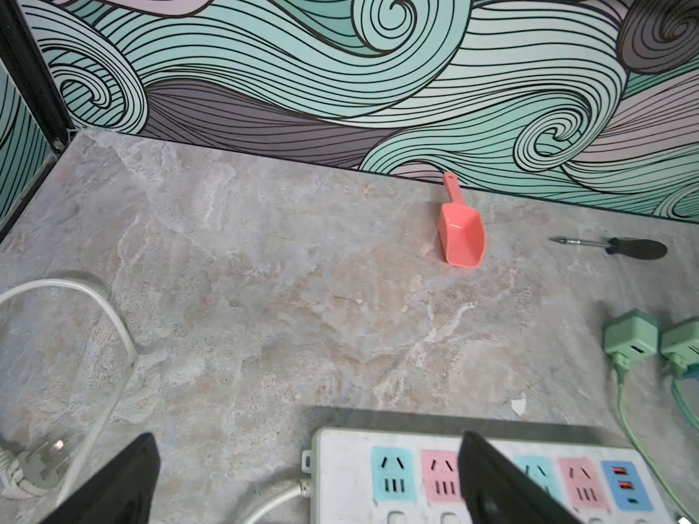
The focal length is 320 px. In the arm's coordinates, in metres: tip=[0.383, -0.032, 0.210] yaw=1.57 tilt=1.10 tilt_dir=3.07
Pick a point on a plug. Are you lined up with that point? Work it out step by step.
Plug: at (631, 333)
Where the gripper would land if lowered straight down: (270, 488)
Error right in the picture ≈ 0.394 m
Error up in the picture ≈ 0.134 m
Picture right, in the arm's axes = (cos(yaw), sin(yaw)) = (cos(1.57), sin(1.57)) = (0.001, 1.000)
Picture up, in the arm's axes = (-sin(yaw), cos(yaw)) = (-1.000, 0.001)
Move = error right × picture right + error up × picture up = 0.394 × (0.001, 1.000) + 0.134 × (-1.000, 0.001) = (-0.134, 0.394) m
Goal = tip + move = (0.383, -0.032) + (-0.134, 0.394) = (0.249, 0.362) m
Distance to move = √((-0.134)² + 0.394²) = 0.416 m
Lined up (within 0.02 m)? 0.416 ≥ 0.02, so no
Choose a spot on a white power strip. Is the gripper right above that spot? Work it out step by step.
White power strip: at (386, 478)
Where the gripper would land if lowered straight down: (270, 488)
Error right in the picture ≈ 0.088 m
Error up in the picture ≈ 0.004 m
Picture right, in the arm's axes = (cos(yaw), sin(yaw)) = (cos(1.57), sin(1.57)) = (0.001, 1.000)
Picture up, in the arm's axes = (-sin(yaw), cos(yaw)) = (-1.000, 0.001)
Move = error right × picture right + error up × picture up = 0.088 × (0.001, 1.000) + 0.004 × (-1.000, 0.001) = (-0.004, 0.088) m
Goal = tip + move = (0.383, -0.032) + (-0.004, 0.088) = (0.379, 0.056) m
Distance to move = √((-0.004)² + 0.088²) = 0.088 m
Lined up (within 0.02 m)? 0.088 ≥ 0.02, so no
